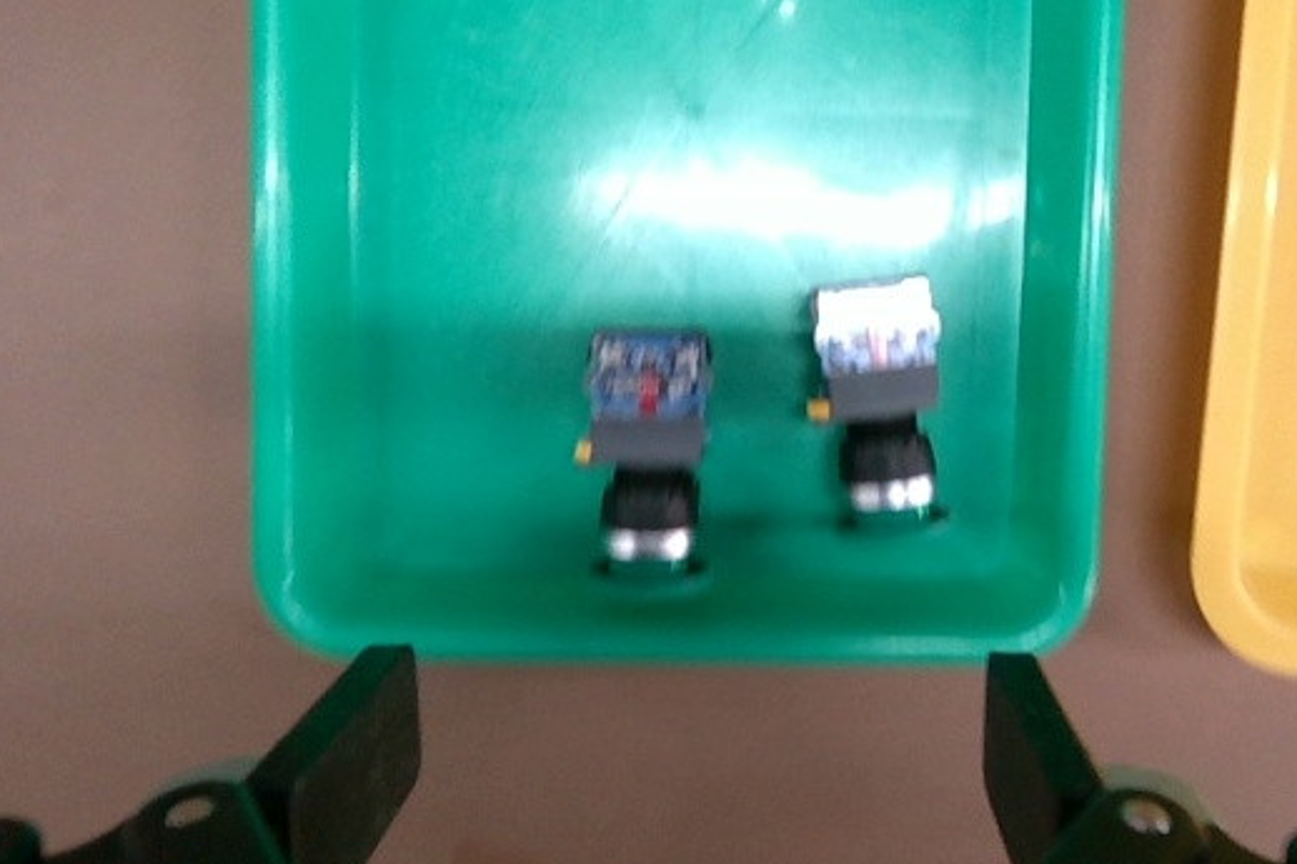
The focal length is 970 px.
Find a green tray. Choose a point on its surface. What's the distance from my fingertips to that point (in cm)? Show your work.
Where the fingertips would meet: at (711, 677), depth ≈ 16.4 cm
Green tray: at (664, 21), depth ≈ 30.0 cm
Ahead = object depth − fingertip depth = 30.0 − 16.4 = 13.6 cm
Right of the fingertips ≈ -2.3 cm
Down from the fingertips ≈ -15.4 cm
Distance = √(ahead² + right² + down²) = √(13.6² + (-2.3)² + (-15.4)²) = 20.7 cm
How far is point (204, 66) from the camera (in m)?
0.295
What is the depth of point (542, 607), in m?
0.297
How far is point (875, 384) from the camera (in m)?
0.281
